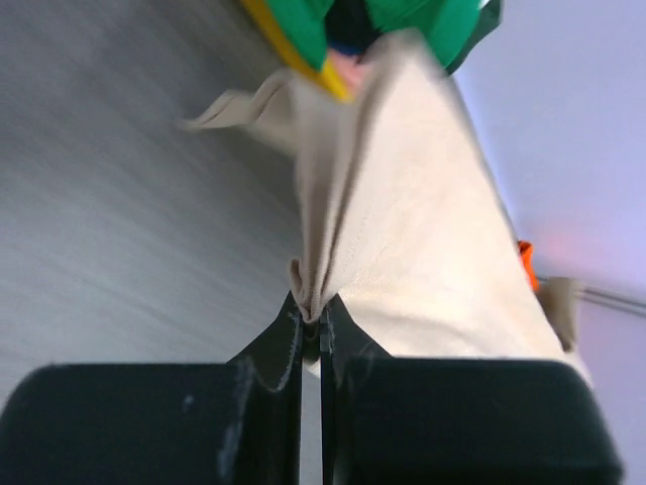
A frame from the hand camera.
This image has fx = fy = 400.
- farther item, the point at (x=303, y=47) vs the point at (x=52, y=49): The point at (x=303, y=47)
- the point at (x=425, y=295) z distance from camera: 9 inches
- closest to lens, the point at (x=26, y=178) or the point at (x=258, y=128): The point at (x=26, y=178)
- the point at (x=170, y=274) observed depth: 13 inches
